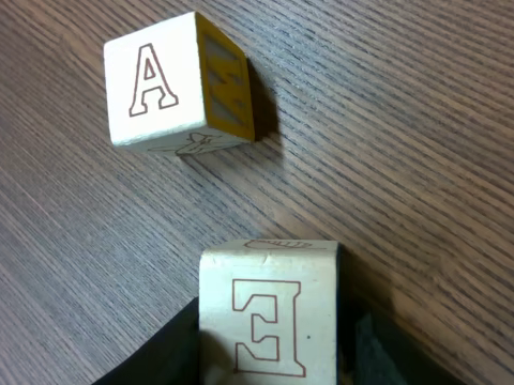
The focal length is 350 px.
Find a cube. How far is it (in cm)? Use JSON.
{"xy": [179, 97], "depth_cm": 8.6}
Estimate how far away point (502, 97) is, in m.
0.089
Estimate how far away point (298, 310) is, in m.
0.075
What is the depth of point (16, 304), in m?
0.149
